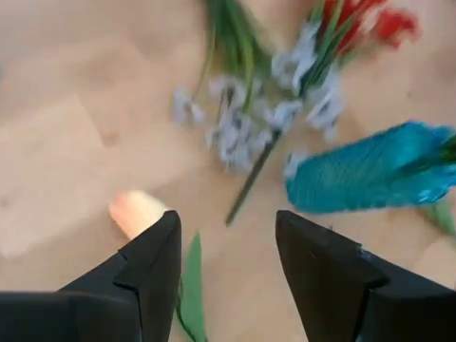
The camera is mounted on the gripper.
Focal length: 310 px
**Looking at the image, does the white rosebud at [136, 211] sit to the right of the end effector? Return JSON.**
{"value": false}

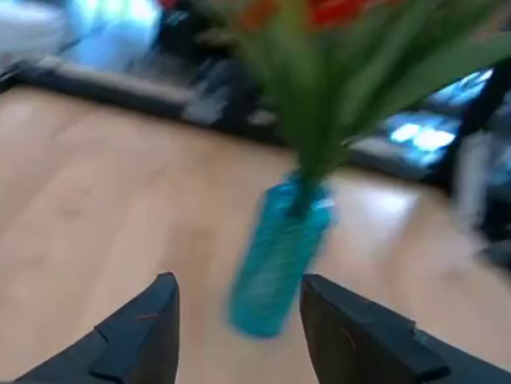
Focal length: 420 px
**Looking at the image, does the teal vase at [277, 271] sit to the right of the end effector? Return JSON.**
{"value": true}

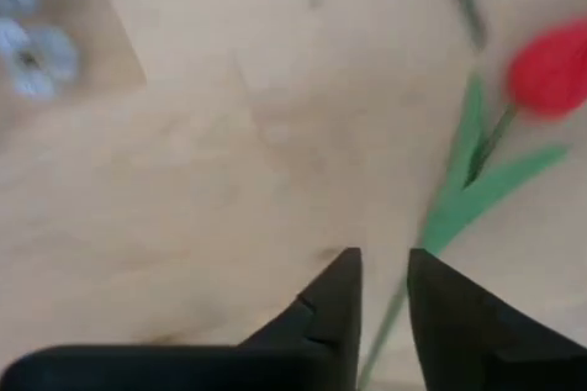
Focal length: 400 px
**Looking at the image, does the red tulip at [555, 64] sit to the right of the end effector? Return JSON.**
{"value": true}

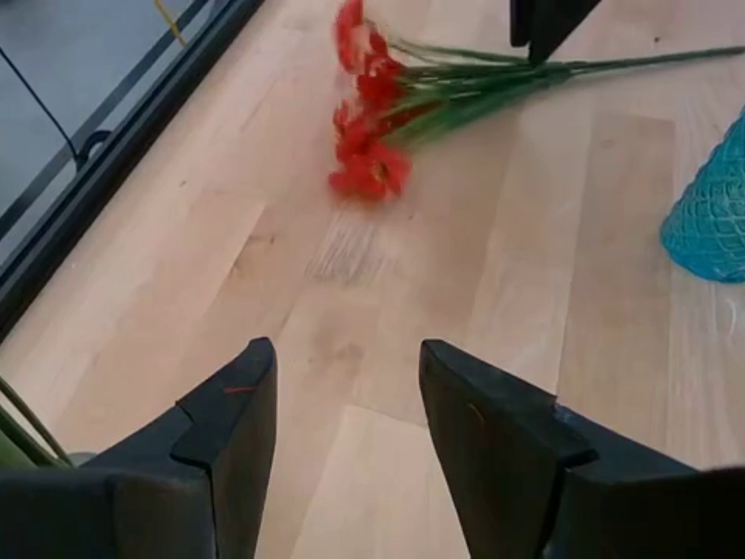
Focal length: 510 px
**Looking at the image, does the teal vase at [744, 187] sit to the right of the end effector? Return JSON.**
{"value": true}

